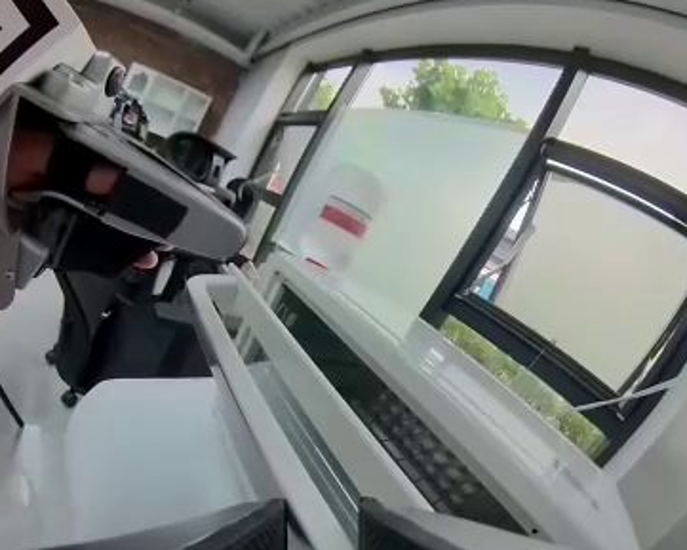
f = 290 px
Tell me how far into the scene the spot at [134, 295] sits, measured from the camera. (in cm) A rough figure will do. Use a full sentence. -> Looking through the camera, the spot at [134, 295] is about 106 centimeters away.
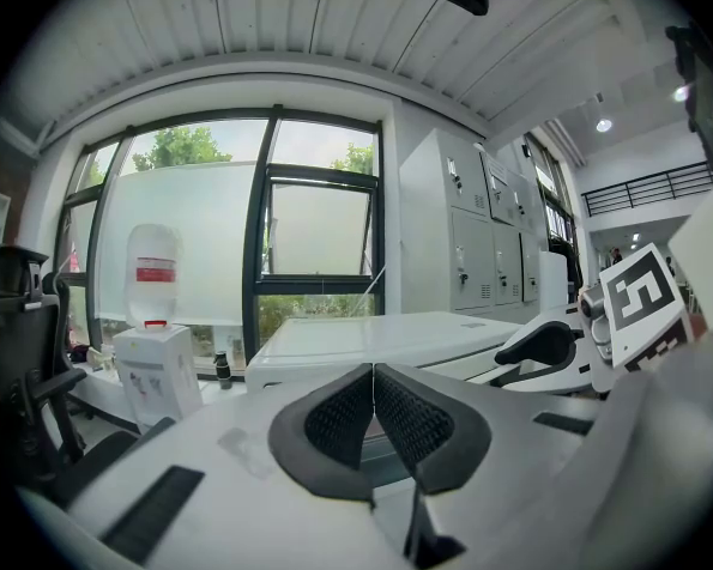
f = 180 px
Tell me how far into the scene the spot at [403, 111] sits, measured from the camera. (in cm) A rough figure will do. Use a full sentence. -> Looking through the camera, the spot at [403, 111] is about 109 centimeters away.
